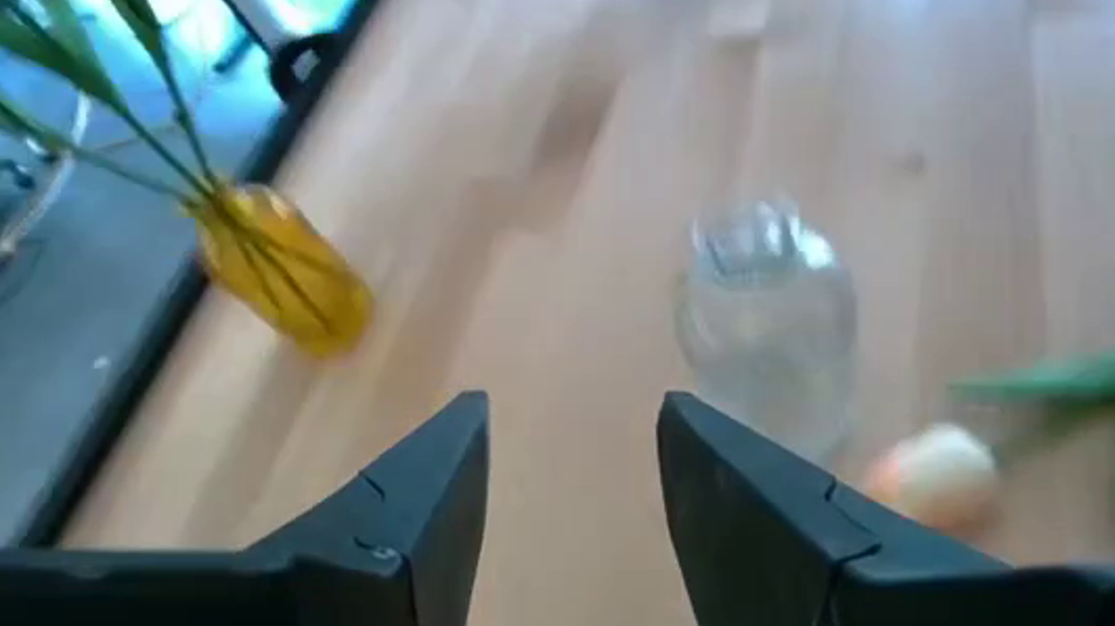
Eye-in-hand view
The overall length of the yellow vase seen at (271, 258) works out to 12.9 centimeters.
The physical width of the yellow vase seen at (271, 258) comes out to 5.9 centimeters.
The camera is separated from the leaf seen at (1109, 375) by 27.6 centimeters.
